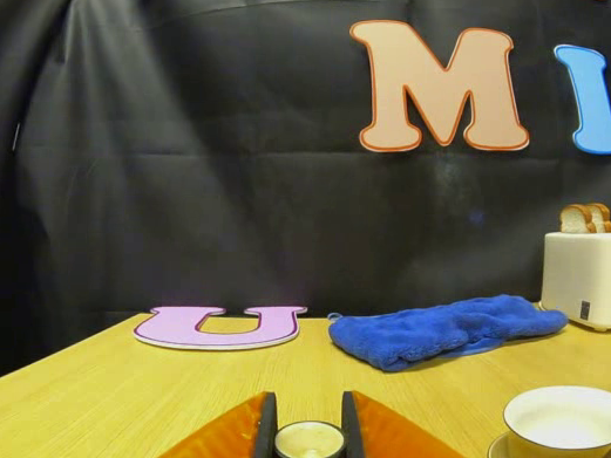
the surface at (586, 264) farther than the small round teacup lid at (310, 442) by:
0.383 meters
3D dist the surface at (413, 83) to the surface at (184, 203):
0.555 meters
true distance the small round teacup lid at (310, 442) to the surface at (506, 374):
0.343 meters
